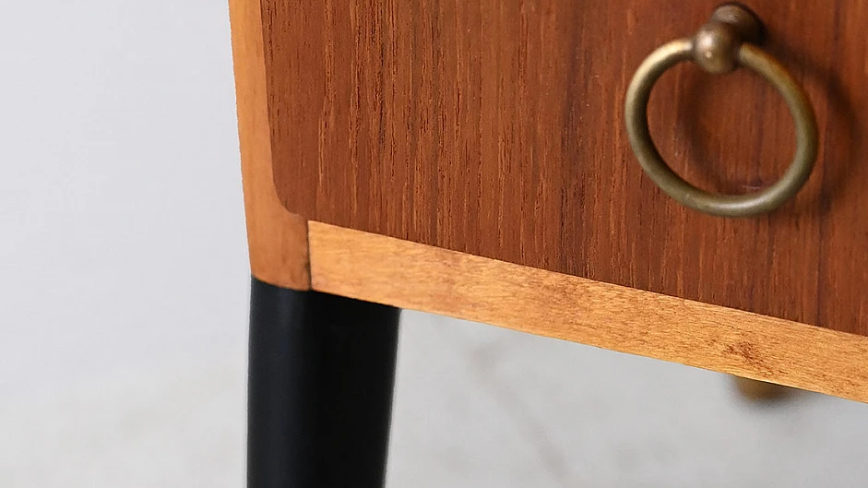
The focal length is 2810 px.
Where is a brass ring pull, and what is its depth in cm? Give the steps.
Location: (721, 57)
Opposite edges: (699, 28), (748, 215)
Apparent span = √((748 − 699)² + (215 − 28)²) = 193 px
Physical span ≈ 3.9 cm
Distance from the camera = focal length × physical span / apparent span = 2810 × 3.9 / 193 = 56.8 cm
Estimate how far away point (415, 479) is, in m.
0.948
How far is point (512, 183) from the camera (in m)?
0.600
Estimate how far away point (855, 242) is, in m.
0.578
